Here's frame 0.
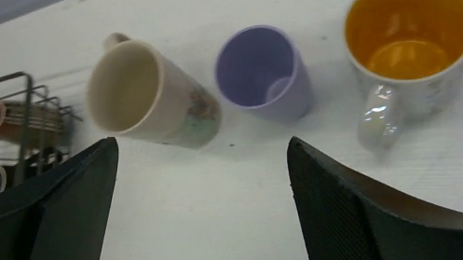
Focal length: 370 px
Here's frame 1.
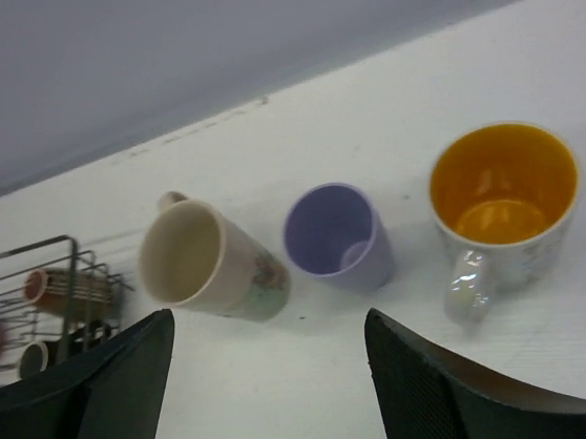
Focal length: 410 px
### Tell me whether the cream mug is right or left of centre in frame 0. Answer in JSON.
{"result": "left"}

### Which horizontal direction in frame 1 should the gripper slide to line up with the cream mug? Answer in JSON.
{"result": "left"}

